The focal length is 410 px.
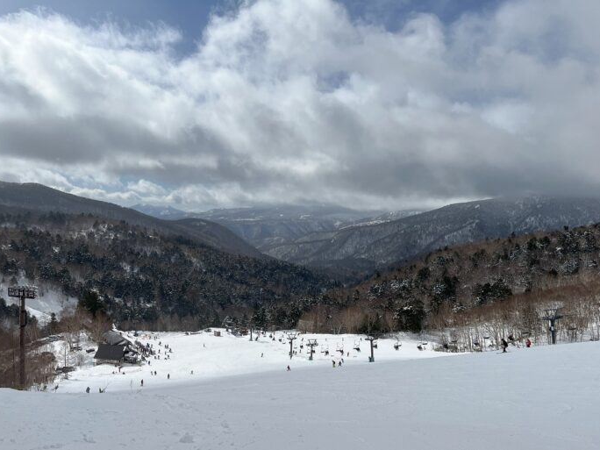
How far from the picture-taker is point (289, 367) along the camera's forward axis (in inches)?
2031

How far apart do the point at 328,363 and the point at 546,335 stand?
40141 millimetres

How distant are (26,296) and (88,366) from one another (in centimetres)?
4071

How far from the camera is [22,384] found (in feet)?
115

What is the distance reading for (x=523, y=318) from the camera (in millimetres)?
74353

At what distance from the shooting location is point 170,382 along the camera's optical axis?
49.5 m

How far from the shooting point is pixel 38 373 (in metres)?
55.2

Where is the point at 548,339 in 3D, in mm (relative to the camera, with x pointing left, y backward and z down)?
(-39928, -63737, 18250)

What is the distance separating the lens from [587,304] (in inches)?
2944

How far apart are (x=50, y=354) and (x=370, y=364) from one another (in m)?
59.3

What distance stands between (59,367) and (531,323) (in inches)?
3241

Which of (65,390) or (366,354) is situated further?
(366,354)

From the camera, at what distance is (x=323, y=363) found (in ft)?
192

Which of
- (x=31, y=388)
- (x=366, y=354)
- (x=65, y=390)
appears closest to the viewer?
(x=31, y=388)

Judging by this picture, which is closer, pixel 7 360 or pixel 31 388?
pixel 31 388

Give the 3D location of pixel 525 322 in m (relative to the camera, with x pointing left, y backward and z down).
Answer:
(-41.10, -72.69, 17.72)

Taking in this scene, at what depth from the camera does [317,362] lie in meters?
61.1

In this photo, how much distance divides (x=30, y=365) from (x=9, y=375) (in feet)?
40.7

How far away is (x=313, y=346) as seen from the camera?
7710 centimetres

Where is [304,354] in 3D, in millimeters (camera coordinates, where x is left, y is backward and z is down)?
(-965, -74739, 23697)

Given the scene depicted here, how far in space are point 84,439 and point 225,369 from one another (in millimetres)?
52964

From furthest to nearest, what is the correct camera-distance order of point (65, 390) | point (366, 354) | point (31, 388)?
point (366, 354), point (65, 390), point (31, 388)
